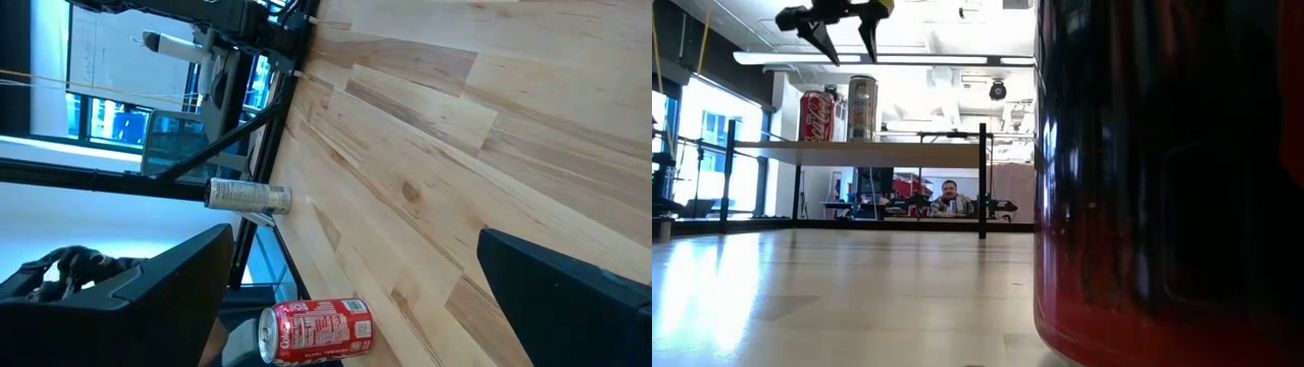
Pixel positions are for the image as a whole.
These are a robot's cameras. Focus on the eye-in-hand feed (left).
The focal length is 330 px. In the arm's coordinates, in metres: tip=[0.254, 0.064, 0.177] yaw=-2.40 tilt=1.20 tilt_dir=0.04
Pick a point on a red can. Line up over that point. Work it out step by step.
Red can: pixel (317, 332)
Where the gripper would land: (636, 258)
Error right in the picture ≈ -0.251 m
Error up in the picture ≈ -0.064 m
Picture right, in the arm's axes = (cos(yaw), sin(yaw)) = (cos(-2.40), sin(-2.40)) = (-0.737, -0.675)
Picture up, in the arm's axes = (-sin(yaw), cos(yaw)) = (0.675, -0.737)
Move = error right × picture right + error up × picture up = -0.251 × (-0.737, -0.675) + (-0.064) × (0.675, -0.737) = (0.142, 0.217) m
Goal = tip + move = (0.254, 0.064) + (0.142, 0.217) = (0.396, 0.281) m
Distance to move = √(0.142² + 0.217²) = 0.259 m
Already lined up (within 0.02 m)? 0.259 ≥ 0.02, so no
